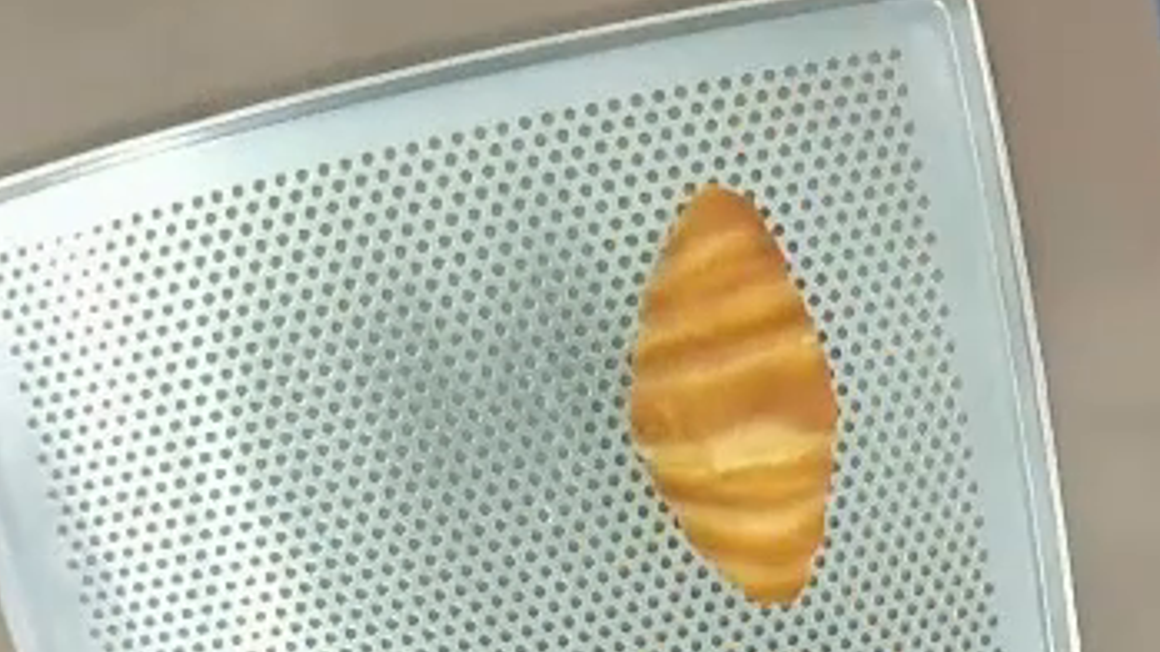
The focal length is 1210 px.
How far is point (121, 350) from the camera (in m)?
0.41
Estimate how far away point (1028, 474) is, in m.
0.46
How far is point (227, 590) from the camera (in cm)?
43.0
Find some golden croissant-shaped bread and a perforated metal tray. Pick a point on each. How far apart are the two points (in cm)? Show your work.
Golden croissant-shaped bread: pixel (736, 414), depth ≈ 39.1 cm
Perforated metal tray: pixel (284, 360), depth ≈ 42.2 cm
Difference across the image ≈ 16.2 cm
Depth difference = 42.2 - 39.1 = 3.1 cm
Distance = sqrt(difference across the image^2 + depth difference^2) = sqrt(16.2^2 + 3.1^2) = 16.5 cm
